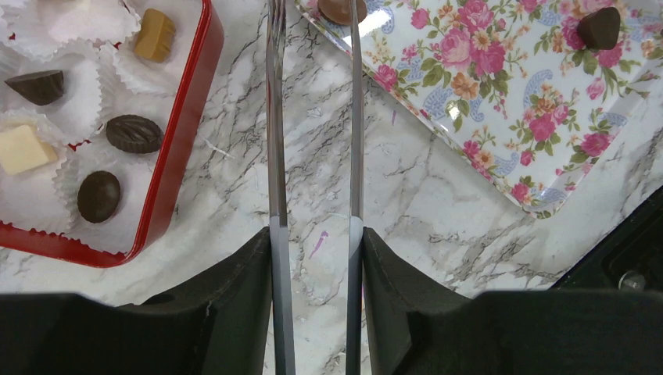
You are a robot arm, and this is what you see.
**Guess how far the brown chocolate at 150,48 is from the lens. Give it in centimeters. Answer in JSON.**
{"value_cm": 22.2}

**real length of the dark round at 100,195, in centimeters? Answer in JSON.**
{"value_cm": 3.5}

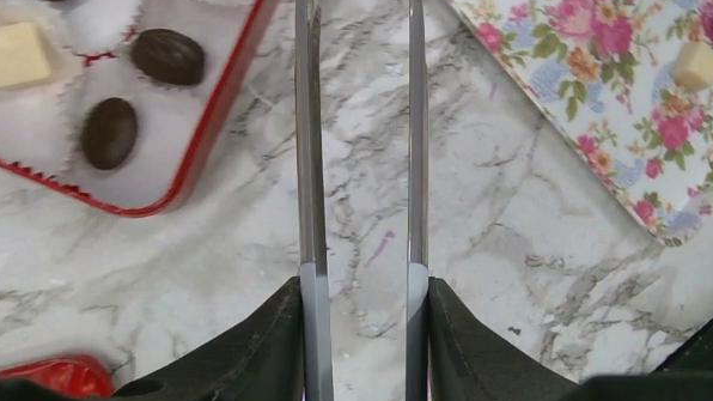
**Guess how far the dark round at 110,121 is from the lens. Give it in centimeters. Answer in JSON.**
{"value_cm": 25.6}

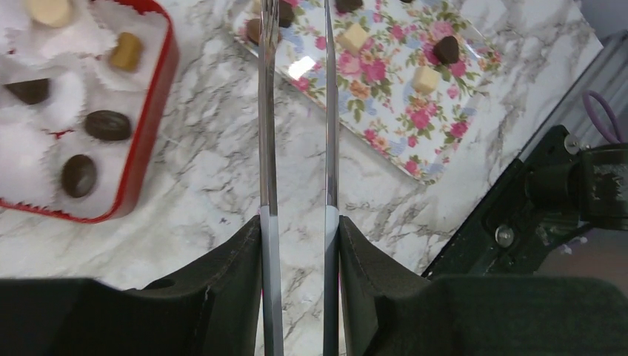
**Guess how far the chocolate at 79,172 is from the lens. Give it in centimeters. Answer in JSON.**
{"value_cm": 26.5}

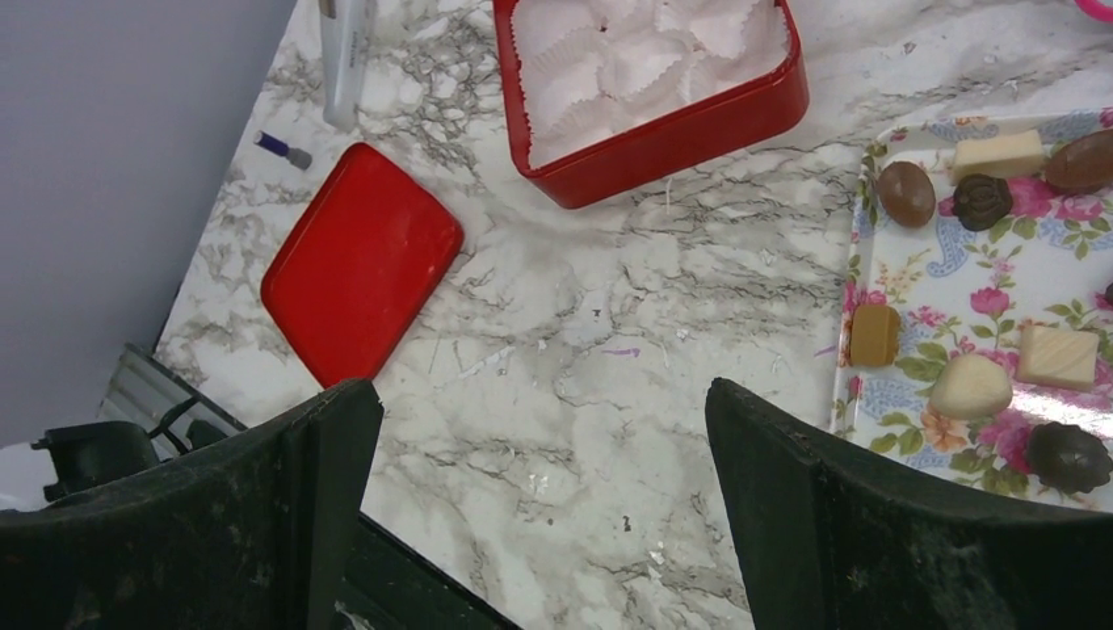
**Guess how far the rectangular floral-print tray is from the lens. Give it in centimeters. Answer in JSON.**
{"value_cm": 28.7}

